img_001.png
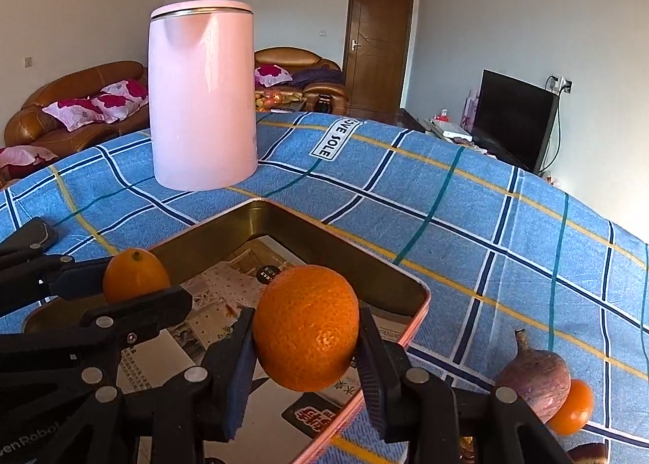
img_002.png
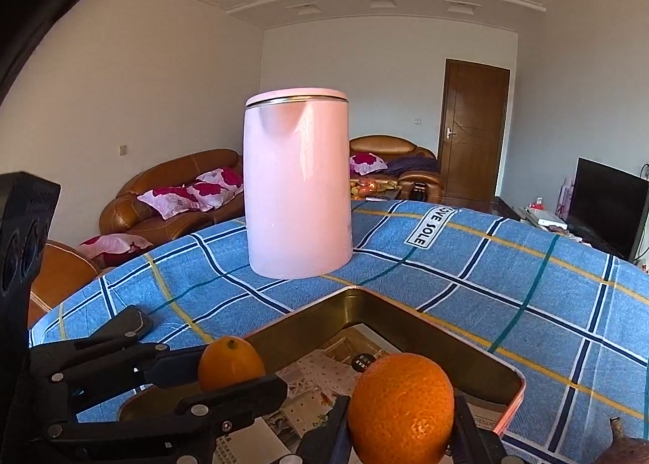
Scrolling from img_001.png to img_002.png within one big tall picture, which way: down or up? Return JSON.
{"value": "up"}

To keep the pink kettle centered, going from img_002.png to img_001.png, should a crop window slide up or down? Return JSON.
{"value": "up"}

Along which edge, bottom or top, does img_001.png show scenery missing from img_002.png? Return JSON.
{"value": "bottom"}

